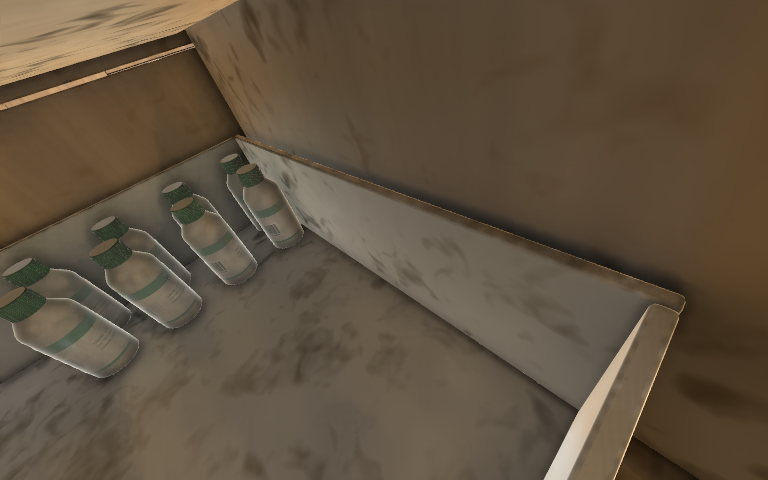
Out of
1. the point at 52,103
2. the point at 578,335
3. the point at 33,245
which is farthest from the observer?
the point at 33,245

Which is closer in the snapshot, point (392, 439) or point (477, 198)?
point (477, 198)

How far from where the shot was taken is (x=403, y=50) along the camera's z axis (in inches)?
5.14

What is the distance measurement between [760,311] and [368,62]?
18.7 centimetres

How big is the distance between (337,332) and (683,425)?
0.231m

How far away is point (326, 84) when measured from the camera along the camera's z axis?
0.189 m

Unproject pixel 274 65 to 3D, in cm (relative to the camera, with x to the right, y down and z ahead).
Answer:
(-8.7, -13.8, 22.4)

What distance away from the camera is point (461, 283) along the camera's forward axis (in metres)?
0.188

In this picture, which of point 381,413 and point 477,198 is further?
point 381,413

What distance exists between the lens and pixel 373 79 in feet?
0.510

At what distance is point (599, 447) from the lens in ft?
0.247

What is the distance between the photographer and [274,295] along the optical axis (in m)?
0.319

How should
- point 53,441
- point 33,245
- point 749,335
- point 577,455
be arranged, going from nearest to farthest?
point 577,455
point 749,335
point 53,441
point 33,245

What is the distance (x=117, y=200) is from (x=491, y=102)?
1.358 feet

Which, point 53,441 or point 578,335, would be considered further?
point 53,441

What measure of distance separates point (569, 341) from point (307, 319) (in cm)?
22.3

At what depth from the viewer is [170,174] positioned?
353mm

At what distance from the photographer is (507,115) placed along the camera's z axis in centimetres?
11.4

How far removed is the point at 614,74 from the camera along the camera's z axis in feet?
0.274

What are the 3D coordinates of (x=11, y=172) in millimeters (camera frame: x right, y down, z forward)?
(-363, -66, 275)

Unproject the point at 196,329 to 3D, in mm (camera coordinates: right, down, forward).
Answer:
(-206, 98, 310)

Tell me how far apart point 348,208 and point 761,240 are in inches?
8.70

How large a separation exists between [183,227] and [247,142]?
0.132 m
